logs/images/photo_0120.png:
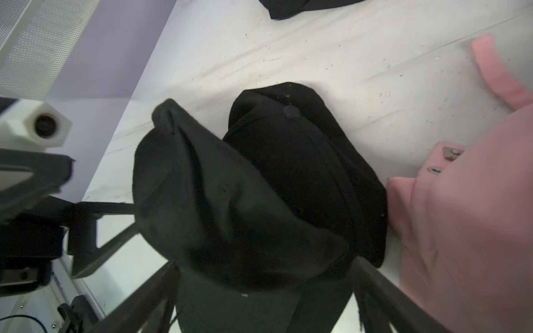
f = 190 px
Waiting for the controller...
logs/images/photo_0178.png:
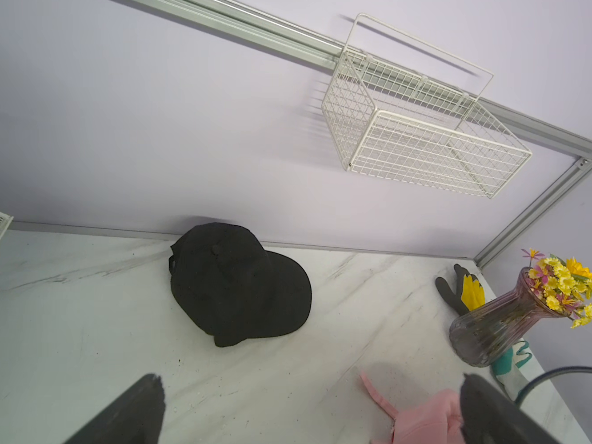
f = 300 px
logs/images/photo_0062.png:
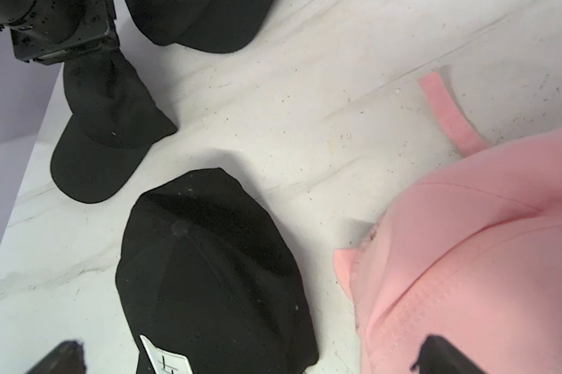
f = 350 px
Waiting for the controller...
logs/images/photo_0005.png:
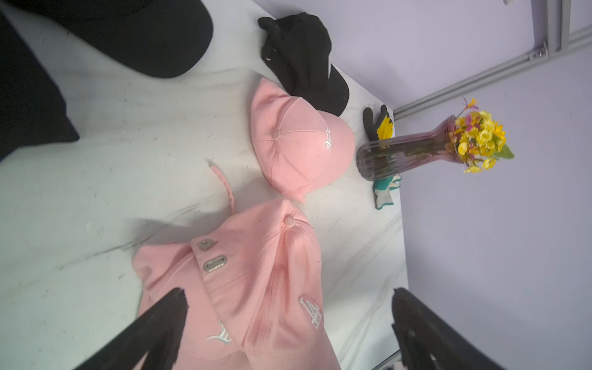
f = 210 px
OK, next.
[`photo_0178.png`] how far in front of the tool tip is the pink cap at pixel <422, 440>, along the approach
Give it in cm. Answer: 18.0 cm.
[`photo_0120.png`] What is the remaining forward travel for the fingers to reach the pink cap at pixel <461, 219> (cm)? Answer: 1.5 cm.
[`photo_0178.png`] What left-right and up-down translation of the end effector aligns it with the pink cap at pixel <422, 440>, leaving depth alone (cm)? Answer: Right by 14.7 cm and down by 35.0 cm.
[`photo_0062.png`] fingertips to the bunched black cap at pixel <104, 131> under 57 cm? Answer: Yep.
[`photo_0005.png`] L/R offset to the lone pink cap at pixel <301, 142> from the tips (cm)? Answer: Right by 1.7 cm.
